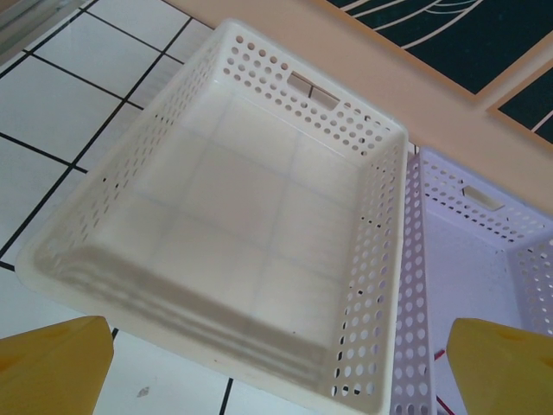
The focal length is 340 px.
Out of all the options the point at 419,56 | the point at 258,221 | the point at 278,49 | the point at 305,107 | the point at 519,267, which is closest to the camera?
the point at 258,221

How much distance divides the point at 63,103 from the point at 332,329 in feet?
1.133

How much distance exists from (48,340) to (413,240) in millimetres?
346

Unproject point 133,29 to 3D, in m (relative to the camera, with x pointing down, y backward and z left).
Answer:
(-0.222, -0.419, 0.175)

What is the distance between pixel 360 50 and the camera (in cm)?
47.2

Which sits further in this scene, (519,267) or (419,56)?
(519,267)

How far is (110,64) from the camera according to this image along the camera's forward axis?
37.9cm

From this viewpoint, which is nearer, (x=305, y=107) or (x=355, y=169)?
(x=305, y=107)

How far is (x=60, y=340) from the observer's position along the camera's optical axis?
76 millimetres

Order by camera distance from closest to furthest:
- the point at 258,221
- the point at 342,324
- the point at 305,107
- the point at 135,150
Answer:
the point at 135,150 → the point at 342,324 → the point at 258,221 → the point at 305,107

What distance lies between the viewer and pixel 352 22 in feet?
1.461

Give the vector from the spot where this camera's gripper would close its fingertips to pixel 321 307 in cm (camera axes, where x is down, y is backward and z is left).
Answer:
(6.4, -24.9, -4.6)

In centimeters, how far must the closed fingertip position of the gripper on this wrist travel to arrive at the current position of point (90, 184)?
18.4

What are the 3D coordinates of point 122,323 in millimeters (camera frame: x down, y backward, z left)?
(65, -193, 87)

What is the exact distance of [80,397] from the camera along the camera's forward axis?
0.082 m

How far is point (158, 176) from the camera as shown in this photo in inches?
13.23

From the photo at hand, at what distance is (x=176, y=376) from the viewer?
0.262 meters

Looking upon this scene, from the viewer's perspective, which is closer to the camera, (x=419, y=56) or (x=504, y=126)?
(x=419, y=56)

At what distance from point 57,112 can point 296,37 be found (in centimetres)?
31.9

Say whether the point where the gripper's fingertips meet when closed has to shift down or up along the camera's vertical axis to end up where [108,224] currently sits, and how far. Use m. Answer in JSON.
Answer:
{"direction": "up", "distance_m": 0.021}

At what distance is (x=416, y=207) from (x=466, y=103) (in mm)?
231

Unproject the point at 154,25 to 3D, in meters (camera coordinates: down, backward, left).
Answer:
(-0.238, -0.439, 0.156)

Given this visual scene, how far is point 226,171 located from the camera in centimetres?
37.4

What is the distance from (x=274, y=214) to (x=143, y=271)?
0.483 feet

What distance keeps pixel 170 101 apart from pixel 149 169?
7.1 cm

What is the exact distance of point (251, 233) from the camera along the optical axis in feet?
1.146

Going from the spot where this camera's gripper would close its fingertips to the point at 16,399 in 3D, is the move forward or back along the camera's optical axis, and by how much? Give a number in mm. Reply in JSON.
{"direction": "back", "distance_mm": 31}
